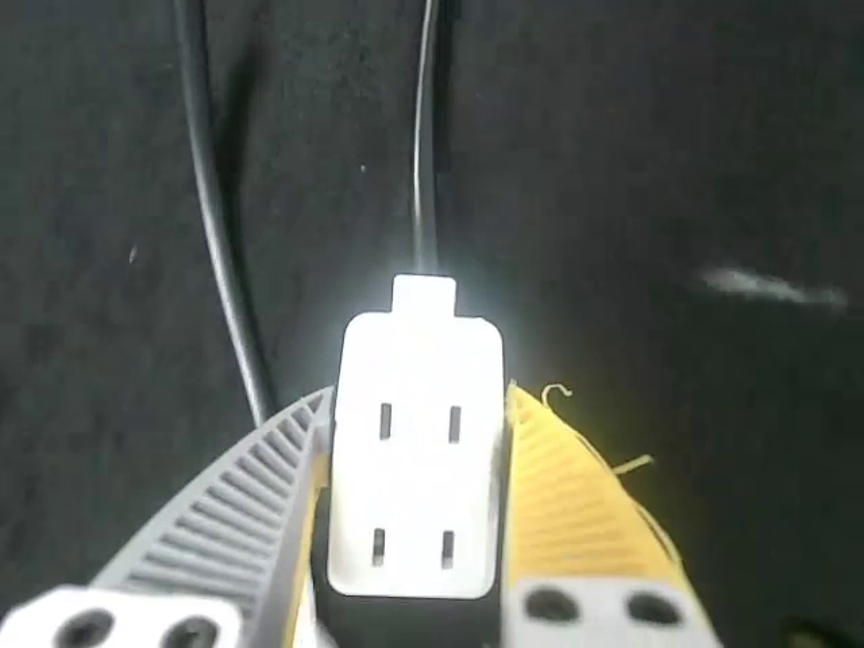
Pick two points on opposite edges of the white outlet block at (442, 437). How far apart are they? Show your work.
True size ≈ 3.3 cm
Edges: (334, 432), (501, 441)
Size in pixels = √((501 − 334)² + (441 − 432)²) = 167 px
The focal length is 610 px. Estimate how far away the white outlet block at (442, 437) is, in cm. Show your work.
Distance from the camera = focal length × true size ÷ size in pixels = 610 × 3.3 ÷ 167 = 12.1 cm
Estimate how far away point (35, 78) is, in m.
0.14
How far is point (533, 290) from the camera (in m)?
0.14
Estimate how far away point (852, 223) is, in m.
0.14
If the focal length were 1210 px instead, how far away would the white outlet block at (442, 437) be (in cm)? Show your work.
Distance from the camera = focal length × true size ÷ size in pixels = 1210 × 3.3 ÷ 167 = 23.9 cm
